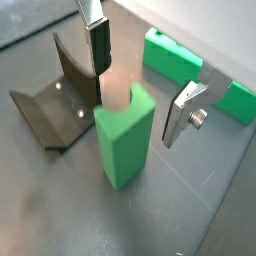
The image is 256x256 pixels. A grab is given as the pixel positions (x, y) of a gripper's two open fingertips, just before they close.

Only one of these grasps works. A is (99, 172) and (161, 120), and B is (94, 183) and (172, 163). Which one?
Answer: A

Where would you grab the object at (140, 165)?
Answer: [[92, 121], [159, 137]]

